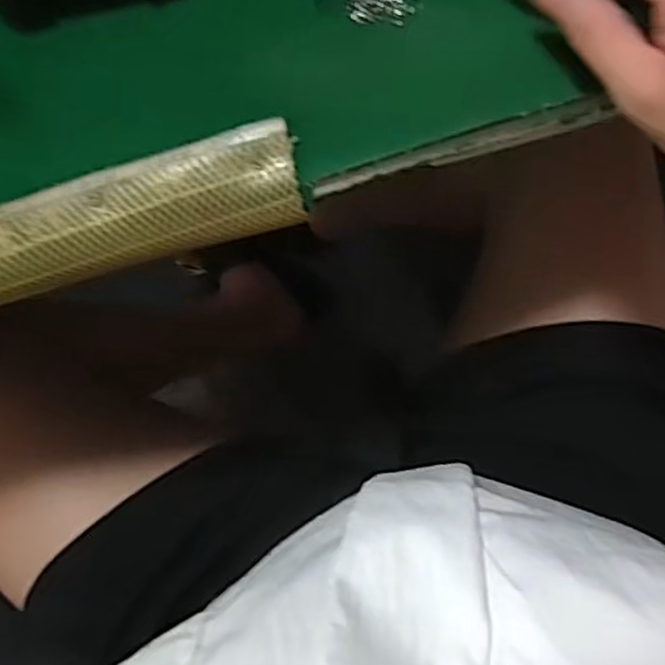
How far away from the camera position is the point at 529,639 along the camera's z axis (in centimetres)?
20.3

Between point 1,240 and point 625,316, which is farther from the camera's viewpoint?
point 625,316

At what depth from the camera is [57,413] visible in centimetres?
63.5

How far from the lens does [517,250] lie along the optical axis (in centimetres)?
49.6

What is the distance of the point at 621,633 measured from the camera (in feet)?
0.643

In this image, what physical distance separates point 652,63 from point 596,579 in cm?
16.1

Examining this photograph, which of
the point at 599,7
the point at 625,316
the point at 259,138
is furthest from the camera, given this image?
the point at 625,316

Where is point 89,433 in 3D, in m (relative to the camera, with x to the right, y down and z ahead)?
(-0.208, 0.081, 0.649)

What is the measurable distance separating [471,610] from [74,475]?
0.486 meters

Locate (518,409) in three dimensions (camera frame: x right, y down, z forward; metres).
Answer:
(0.133, 0.050, 0.498)

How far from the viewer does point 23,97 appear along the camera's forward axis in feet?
0.927

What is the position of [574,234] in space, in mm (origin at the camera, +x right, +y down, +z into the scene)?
(171, -71, 475)

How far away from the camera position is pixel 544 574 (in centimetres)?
21.8

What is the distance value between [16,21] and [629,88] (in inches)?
9.16

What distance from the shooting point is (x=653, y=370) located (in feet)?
1.520

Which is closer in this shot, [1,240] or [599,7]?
[599,7]

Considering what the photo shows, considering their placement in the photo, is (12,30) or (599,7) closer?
(599,7)

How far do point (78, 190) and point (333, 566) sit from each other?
0.545ft

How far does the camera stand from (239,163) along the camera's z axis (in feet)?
0.887

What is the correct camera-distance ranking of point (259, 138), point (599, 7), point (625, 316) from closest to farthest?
1. point (599, 7)
2. point (259, 138)
3. point (625, 316)

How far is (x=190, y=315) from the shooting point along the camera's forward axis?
0.834 meters

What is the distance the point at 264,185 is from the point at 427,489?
0.424ft

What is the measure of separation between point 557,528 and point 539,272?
277 millimetres
